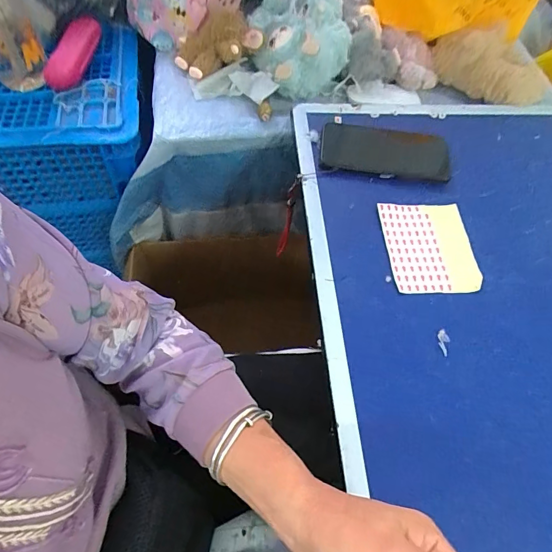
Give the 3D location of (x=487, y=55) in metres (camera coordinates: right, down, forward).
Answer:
(0.303, -0.317, 0.600)

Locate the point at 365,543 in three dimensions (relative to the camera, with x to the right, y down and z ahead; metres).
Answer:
(0.052, 0.158, 0.232)

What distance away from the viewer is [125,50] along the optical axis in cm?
62.6

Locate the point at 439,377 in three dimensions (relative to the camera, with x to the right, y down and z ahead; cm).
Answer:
(15.9, 10.0, 39.3)

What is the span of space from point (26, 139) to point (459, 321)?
0.597m

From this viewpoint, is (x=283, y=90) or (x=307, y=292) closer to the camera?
(x=283, y=90)

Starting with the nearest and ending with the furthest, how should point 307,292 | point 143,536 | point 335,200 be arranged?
point 143,536 < point 335,200 < point 307,292

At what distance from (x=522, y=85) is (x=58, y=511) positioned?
30.03 inches

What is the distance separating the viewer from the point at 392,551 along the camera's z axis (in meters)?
0.228

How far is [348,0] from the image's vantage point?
1.961 feet

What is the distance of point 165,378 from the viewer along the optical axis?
33.9 cm

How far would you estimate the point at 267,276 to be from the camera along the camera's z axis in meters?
0.923

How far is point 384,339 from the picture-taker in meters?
0.410

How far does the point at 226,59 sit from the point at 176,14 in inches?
3.70

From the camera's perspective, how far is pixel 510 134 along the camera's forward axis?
57.8 centimetres

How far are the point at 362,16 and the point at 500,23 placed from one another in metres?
0.256

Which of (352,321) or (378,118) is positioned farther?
(378,118)

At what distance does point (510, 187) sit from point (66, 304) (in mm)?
527

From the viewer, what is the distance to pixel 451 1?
0.592 m

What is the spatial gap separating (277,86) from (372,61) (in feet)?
0.508

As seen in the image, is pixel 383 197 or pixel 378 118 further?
pixel 378 118

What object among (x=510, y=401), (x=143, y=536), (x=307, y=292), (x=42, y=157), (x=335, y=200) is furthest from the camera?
(x=307, y=292)

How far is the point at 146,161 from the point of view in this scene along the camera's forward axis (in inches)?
22.02
